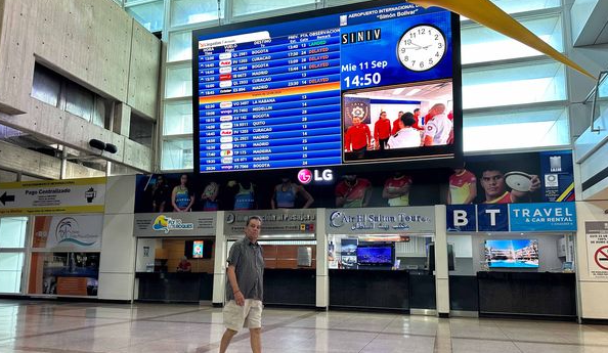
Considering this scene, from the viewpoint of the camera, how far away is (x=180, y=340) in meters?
6.42

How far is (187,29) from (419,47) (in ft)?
26.7

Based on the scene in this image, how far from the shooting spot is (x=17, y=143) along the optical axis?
537 inches

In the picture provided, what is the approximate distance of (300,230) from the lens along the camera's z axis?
11.6m

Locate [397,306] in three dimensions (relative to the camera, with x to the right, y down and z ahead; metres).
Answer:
(2.13, 2.96, 10.95)

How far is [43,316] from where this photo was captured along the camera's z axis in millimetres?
9119

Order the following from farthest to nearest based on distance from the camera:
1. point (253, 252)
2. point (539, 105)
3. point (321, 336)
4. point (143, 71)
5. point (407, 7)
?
point (143, 71) → point (539, 105) → point (407, 7) → point (321, 336) → point (253, 252)

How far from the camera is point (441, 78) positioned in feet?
29.3

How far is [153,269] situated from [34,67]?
611 cm

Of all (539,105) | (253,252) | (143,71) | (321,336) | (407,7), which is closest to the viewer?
(253,252)

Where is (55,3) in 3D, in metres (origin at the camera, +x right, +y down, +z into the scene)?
(-5.28, -3.68, 10.23)

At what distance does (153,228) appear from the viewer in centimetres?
1274

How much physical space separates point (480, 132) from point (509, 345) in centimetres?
653

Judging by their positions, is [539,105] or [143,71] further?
[143,71]

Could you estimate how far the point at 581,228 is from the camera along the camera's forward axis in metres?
9.97

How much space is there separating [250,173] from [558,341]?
6.28 m

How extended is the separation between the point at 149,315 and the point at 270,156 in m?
4.04

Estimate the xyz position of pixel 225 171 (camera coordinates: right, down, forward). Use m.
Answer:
(-1.69, -0.11, 10.37)

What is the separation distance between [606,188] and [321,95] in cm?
545

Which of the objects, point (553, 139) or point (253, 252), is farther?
point (553, 139)

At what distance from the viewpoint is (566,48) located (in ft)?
37.2

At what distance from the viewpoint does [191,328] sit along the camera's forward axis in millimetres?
7669

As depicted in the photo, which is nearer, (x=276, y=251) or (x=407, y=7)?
(x=407, y=7)
